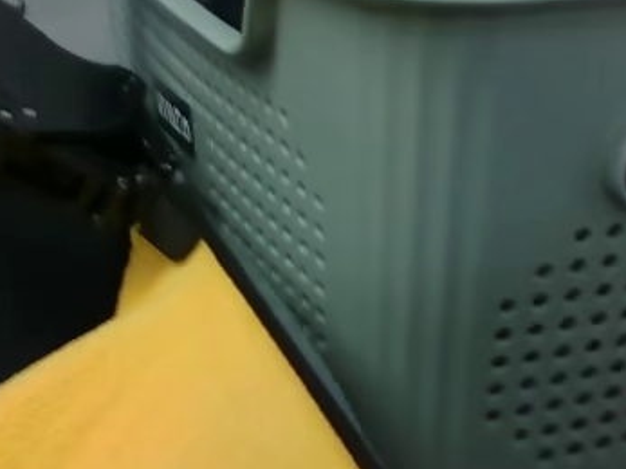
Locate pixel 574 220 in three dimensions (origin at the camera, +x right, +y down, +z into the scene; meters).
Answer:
(0.074, -0.004, 0.311)

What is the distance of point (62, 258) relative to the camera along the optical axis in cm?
55.2

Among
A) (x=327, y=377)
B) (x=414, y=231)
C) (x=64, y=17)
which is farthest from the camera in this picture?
(x=64, y=17)

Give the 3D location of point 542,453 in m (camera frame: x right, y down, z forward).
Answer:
(0.075, 0.072, 0.360)

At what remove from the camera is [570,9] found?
0.275 metres

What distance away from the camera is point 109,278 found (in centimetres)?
53.3

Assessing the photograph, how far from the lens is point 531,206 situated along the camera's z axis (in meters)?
0.304

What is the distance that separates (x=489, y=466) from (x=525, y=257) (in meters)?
0.080

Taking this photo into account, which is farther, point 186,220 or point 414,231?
point 186,220

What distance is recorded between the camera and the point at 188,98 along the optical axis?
1.381 feet

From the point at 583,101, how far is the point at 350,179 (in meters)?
0.070

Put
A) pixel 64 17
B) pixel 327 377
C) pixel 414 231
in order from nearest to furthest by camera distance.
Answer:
pixel 414 231 < pixel 327 377 < pixel 64 17

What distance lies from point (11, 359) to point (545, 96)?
282 mm

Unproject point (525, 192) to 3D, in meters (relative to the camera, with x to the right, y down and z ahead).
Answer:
(0.059, -0.012, 0.301)

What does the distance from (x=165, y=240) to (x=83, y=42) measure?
12.81 inches

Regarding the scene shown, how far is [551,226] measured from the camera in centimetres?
31.0

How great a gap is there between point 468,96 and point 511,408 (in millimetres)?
110

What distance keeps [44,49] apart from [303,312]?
165 mm

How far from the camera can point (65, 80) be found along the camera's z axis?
1.441ft

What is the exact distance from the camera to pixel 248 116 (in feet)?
1.208

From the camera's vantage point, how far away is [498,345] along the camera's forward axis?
328 mm

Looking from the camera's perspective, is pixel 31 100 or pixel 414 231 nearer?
pixel 414 231
